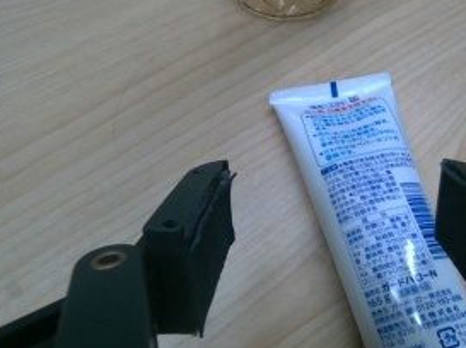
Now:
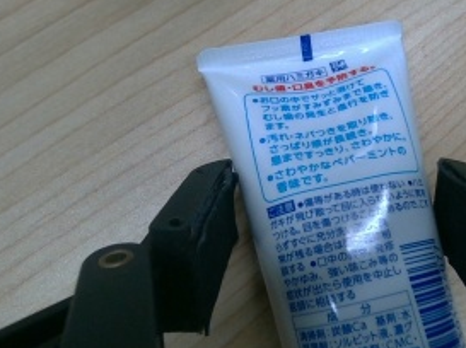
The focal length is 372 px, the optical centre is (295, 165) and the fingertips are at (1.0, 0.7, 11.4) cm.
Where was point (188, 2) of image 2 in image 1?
[259, 67]
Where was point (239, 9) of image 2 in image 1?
[291, 71]
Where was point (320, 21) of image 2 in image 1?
[339, 77]
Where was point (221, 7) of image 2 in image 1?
[279, 70]
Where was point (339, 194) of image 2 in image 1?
[362, 159]
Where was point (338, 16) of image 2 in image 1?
[351, 73]
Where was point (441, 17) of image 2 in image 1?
[413, 73]
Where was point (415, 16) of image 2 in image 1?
[398, 73]
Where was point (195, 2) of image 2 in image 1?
[263, 67]
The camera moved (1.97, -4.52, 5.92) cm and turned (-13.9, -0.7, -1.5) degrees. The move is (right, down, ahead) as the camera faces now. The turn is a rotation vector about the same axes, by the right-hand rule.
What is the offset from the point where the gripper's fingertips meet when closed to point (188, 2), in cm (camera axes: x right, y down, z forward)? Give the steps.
Same point in image 1: (259, 67)
Lens distortion: small
Corrected for the turn = (259, 67) rotated by (13.9, 0.7, 1.5) degrees = (264, -39)
Shift in x = 264 - 188 = 76 px
Pixels from centre = 264 - 295 = -31 px
Depth = (focal length * move right - pixels from centre * move ahead) / shift = (372 * 1.97 - (-31) * 5.92) / 76 = (732.84 - (-183.52)) / 76 = 916.36 / 76 = 12.1 cm
Right of the camera = (x - centre x) * depth / focal length = (188 - 295) * 12.1 / 372 = -3.5 cm
Down from the camera = (y - centre y) * depth / focal length = (2 - 165) * 12.1 / 372 = -5.3 cm
Offset = (right, down, depth) - fingertips = (-3.5, -5.3, 12.1) - (1.0, 0.7, 11.4) = (-4.5, -6.0, 0.7) cm
Would the fingertips close on that exact spot? no
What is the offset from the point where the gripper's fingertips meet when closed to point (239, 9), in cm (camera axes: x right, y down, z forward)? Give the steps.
Same point in image 1: (291, 71)
Lens distortion: small
Corrected for the turn = (291, 71) rotated by (13.9, 0.7, 1.5) degrees = (299, -33)
Shift in x = 299 - 239 = 60 px
Pixels from centre = 299 - 295 = 4 px
Depth = (focal length * move right - pixels from centre * move ahead) / shift = (372 * 1.97 - 4 * 5.92) / 60 = (732.84 - 23.68) / 60 = 709.16 / 60 = 11.8 cm
Right of the camera = (x - centre x) * depth / focal length = (239 - 295) * 11.8 / 372 = -1.8 cm
Down from the camera = (y - centre y) * depth / focal length = (9 - 165) * 11.8 / 372 = -4.9 cm
Offset = (right, down, depth) - fingertips = (-1.8, -4.9, 11.8) - (1.0, 0.7, 11.4) = (-2.8, -5.6, 0.4) cm
Would the fingertips close on that exact spot? no
